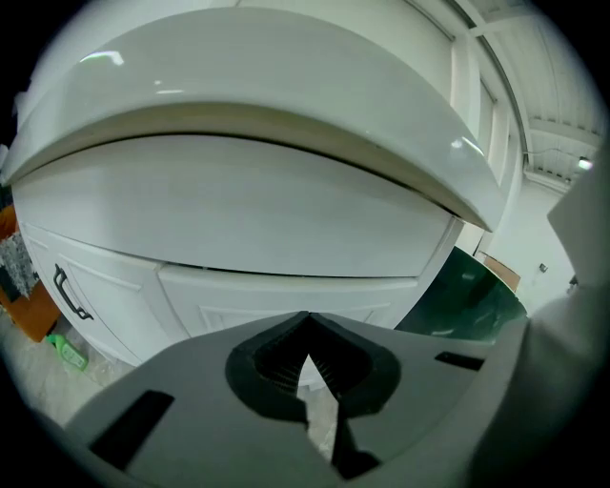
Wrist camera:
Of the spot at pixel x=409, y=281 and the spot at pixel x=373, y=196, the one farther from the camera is the spot at pixel x=409, y=281.
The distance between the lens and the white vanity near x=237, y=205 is 10cm.
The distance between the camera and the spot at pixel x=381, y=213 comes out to 12cm.
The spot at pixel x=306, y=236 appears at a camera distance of 12cm.
